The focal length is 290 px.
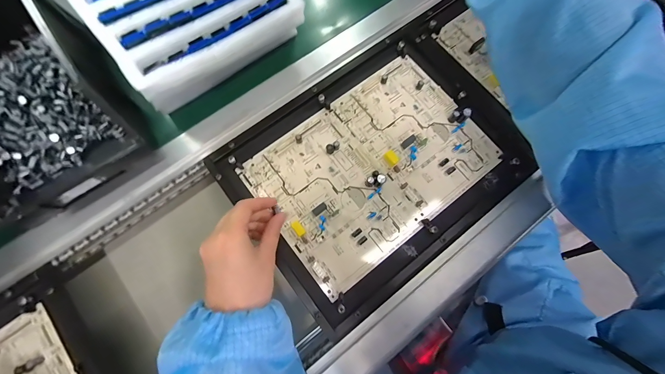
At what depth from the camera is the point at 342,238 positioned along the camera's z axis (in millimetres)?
349

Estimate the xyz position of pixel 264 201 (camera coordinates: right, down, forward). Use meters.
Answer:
(-0.071, 0.015, 0.301)

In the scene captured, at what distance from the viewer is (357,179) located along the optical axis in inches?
14.49

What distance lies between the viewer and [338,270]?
0.340 m

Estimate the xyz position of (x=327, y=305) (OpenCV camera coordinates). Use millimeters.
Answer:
(-6, 134, 327)

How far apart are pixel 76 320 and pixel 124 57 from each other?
0.949 ft

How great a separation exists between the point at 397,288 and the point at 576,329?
32.3 centimetres

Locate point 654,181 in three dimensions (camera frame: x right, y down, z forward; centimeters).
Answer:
(23.5, -0.4, 21.2)

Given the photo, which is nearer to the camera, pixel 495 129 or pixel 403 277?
pixel 403 277

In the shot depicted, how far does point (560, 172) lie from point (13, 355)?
1.920 ft

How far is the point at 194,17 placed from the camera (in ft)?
1.038

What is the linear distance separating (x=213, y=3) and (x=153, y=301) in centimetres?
40.7

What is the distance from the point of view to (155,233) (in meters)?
0.457

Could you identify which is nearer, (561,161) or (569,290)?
(561,161)

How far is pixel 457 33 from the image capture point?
1.402 feet

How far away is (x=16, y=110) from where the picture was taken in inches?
12.64

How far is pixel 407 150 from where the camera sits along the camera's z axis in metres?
0.378

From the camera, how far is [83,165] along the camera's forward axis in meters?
0.320

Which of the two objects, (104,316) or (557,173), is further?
(104,316)

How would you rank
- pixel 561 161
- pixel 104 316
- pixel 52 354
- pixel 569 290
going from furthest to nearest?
pixel 569 290 > pixel 104 316 > pixel 52 354 > pixel 561 161

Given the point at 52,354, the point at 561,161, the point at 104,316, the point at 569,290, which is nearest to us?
the point at 561,161

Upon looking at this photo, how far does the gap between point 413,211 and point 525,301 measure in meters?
0.299

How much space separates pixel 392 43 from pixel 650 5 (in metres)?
0.254
